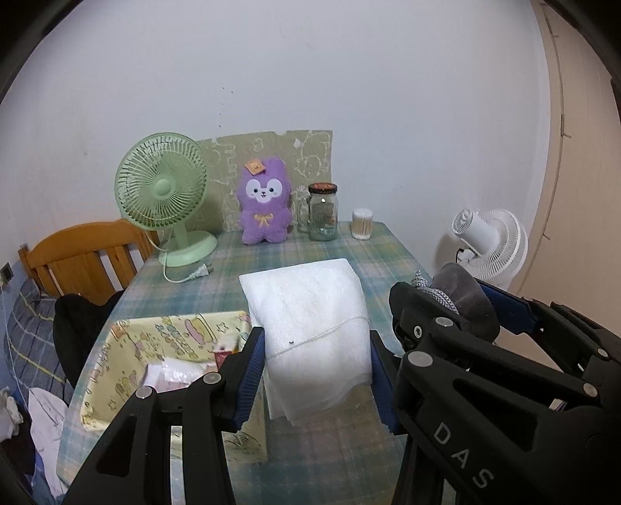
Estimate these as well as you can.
(1) The purple plush toy at pixel (264, 202): less than 300 mm from camera? True or false?
Solution: False
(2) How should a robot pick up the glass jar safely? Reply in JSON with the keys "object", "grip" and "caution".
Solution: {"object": "glass jar", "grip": "hold it gently around the body and keep it upright", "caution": "avoid squeezing hard or dropping it, since glass can break"}
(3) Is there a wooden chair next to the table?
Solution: Yes, there is a wooden chair beside the table on the left.
(4) What's the distance to the yellow cartoon-print box at pixel (163, 349) from the camera position? No need to be exact.
Solution: About 269 mm
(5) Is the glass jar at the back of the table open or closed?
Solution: The glass jar is closed with a lid.
(6) Which is closest to the camera between the folded white foam sheet at pixel (310, 322) and the green desk fan at pixel (163, 198)?
Solution: The folded white foam sheet
